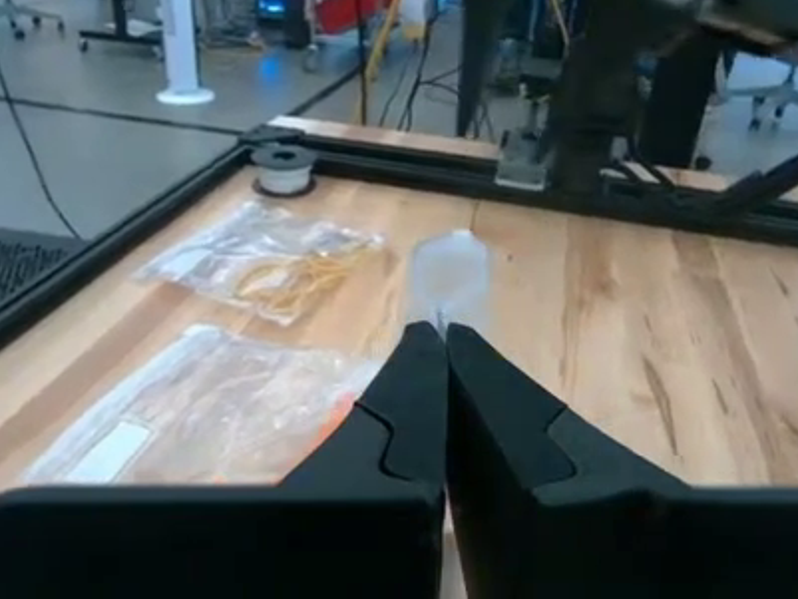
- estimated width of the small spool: 5.1cm.
